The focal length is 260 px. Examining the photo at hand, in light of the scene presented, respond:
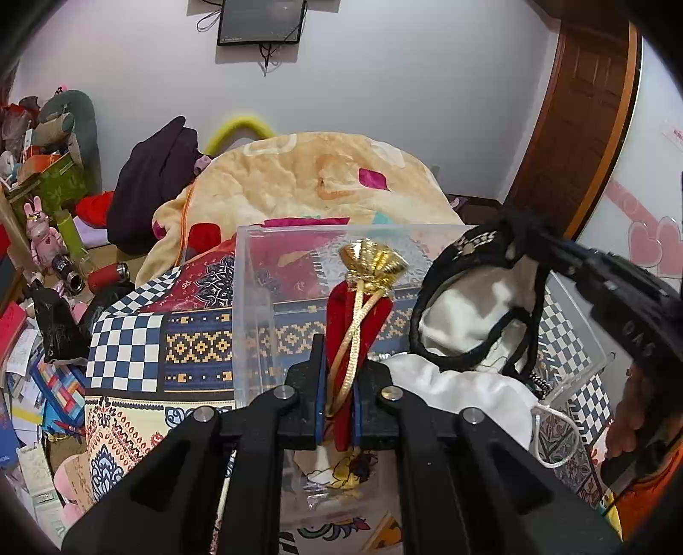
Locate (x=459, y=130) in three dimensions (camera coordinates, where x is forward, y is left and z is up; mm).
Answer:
(1511, -824, 1019)

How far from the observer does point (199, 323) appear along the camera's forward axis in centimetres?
18.9

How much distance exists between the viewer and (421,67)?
44.64 inches

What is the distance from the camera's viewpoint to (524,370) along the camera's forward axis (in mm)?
135

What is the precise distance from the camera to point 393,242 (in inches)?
7.78

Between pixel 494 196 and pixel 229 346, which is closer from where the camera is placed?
pixel 229 346

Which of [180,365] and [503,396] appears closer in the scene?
[503,396]

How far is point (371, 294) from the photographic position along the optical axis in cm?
10.2

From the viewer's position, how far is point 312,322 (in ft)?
0.678

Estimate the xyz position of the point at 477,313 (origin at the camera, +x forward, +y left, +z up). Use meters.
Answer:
(0.157, -0.090, -0.025)

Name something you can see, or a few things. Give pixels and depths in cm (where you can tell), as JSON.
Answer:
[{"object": "patterned bedspread", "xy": [128, 341], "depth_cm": 16.2}, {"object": "wooden door", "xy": [589, 119]}, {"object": "clear plastic bin", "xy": [252, 299]}]

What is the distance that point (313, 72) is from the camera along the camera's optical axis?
105.8 centimetres

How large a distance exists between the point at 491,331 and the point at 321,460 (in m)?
0.134

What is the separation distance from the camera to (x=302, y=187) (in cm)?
61.4

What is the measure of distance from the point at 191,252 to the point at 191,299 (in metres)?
0.246

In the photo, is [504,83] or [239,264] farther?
[504,83]

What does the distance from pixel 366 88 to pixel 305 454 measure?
1575 mm

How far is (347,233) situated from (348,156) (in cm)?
57.2
